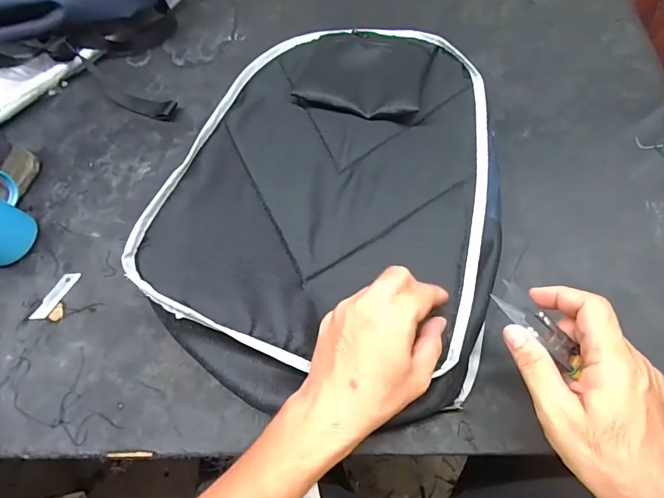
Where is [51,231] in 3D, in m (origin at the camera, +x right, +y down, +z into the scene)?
(-0.336, -0.021, 0.500)

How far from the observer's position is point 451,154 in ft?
1.42

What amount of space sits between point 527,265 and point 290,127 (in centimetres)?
30.5

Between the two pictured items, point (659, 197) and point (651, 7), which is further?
point (651, 7)

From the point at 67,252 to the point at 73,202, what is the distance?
6.9cm

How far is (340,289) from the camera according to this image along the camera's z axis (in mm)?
383

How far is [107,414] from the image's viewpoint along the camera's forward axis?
0.40 meters

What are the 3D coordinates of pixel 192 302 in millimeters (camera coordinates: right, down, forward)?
(-114, 43, 334)

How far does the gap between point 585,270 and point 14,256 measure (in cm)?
63.9

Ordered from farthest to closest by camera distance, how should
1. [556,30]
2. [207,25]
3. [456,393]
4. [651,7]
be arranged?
[651,7]
[207,25]
[556,30]
[456,393]

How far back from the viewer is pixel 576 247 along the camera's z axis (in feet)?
1.41

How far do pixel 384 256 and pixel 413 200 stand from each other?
70mm

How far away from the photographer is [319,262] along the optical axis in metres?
0.39

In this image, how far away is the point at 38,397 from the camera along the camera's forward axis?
41.4cm

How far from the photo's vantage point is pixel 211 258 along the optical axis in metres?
0.37

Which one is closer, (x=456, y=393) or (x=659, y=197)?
(x=456, y=393)

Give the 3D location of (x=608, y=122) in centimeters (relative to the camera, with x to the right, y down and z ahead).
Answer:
(35.0, -16.0, 49.0)

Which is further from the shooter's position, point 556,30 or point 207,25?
point 207,25

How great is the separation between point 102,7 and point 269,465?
2.066 feet

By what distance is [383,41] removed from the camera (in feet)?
1.62

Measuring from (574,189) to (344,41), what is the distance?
0.33 m

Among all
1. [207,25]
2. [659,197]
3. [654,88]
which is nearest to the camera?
[659,197]

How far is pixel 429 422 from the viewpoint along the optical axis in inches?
14.39
